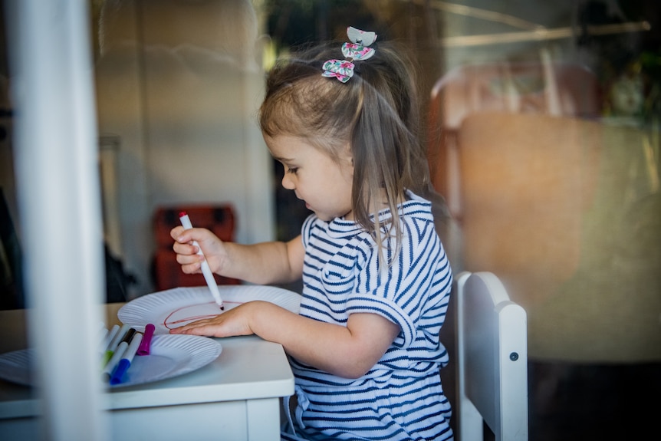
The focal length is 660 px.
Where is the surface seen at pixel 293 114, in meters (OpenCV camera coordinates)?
(-0.05, -0.14, 0.85)

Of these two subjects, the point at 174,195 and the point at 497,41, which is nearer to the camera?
the point at 174,195

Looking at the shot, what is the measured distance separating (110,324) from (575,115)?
1.46 metres

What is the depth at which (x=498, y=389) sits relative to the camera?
2.36 ft

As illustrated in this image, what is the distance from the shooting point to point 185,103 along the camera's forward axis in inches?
77.6

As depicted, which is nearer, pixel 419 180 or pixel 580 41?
pixel 419 180

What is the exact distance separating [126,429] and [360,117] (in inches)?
18.3

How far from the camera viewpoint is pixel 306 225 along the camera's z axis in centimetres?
103

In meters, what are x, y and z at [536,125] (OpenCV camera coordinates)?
(0.41, -0.19, 1.31)

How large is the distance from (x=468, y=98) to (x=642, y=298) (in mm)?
960

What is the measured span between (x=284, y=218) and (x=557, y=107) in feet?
2.77

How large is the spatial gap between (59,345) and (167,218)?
57.7 inches

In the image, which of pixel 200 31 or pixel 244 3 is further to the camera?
pixel 200 31

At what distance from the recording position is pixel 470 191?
136 centimetres

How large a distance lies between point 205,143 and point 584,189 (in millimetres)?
1039

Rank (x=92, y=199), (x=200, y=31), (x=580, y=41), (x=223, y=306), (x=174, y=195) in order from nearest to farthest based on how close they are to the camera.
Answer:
(x=92, y=199)
(x=223, y=306)
(x=200, y=31)
(x=174, y=195)
(x=580, y=41)

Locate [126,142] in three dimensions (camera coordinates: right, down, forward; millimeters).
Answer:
(-439, -169, 1422)

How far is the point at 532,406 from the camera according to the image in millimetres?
1091

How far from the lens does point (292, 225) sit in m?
1.62

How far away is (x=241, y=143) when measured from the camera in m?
2.00

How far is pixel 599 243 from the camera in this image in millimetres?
1227

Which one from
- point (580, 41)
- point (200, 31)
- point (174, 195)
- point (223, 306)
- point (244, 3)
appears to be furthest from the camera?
point (580, 41)

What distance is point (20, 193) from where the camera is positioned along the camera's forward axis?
0.42 metres
